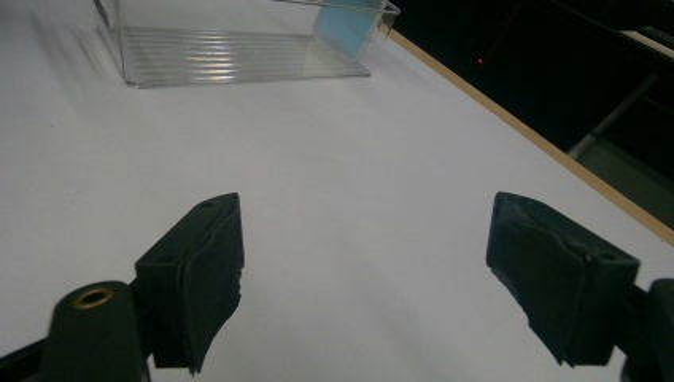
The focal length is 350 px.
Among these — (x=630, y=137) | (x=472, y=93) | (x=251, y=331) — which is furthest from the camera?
(x=630, y=137)

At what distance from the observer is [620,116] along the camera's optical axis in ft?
4.318

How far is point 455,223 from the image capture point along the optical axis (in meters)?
0.258

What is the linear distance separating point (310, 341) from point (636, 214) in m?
0.444

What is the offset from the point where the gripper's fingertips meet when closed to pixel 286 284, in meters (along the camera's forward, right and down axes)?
(0.067, -0.034, 0.042)

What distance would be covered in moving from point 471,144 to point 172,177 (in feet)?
0.932

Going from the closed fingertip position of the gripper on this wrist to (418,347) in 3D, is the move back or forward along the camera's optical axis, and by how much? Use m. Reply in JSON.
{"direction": "forward", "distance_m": 0.065}

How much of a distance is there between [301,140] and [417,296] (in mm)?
143

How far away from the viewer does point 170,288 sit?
2.40 inches

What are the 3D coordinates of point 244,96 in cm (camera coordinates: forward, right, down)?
(28.8, -7.7, -7.9)

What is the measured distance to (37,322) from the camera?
134mm

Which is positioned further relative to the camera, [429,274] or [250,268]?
[429,274]

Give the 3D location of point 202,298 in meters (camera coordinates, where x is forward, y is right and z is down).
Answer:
(0.070, -0.027, 0.022)

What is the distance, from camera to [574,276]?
6.7 cm

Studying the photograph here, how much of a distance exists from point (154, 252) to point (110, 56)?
0.895ft

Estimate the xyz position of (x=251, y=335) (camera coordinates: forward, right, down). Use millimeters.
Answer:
(156, -38, 65)

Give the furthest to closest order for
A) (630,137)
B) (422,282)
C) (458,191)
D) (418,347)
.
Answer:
1. (630,137)
2. (458,191)
3. (422,282)
4. (418,347)

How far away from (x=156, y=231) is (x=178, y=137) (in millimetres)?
78

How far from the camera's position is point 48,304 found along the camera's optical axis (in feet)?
0.456

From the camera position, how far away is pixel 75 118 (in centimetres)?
21.2

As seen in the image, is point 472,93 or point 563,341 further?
point 472,93

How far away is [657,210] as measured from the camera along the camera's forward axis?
137.7 cm

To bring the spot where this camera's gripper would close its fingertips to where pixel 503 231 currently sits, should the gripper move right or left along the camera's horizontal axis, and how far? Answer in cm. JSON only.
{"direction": "right", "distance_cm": 3.4}

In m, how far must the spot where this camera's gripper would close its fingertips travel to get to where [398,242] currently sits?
0.121

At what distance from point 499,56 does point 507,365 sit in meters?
1.887

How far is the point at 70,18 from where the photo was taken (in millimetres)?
285

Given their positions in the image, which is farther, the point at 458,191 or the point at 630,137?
the point at 630,137
